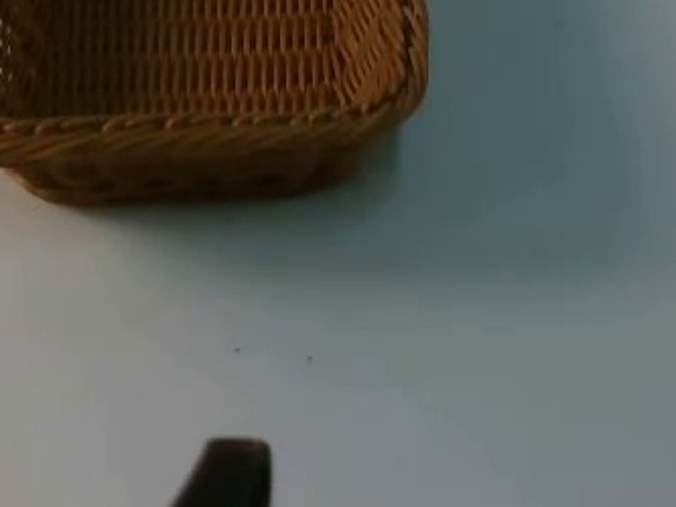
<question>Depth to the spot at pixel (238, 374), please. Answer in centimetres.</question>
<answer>around 45.8 cm</answer>
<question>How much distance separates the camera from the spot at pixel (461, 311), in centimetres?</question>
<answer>around 47.5 cm</answer>
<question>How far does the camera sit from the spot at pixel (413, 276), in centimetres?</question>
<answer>around 48.5 cm</answer>
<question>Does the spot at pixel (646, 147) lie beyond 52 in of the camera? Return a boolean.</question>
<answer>false</answer>
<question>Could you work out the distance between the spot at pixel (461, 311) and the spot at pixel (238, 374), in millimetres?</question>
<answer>around 89 mm</answer>
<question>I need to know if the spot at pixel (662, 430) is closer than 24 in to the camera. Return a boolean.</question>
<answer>true</answer>
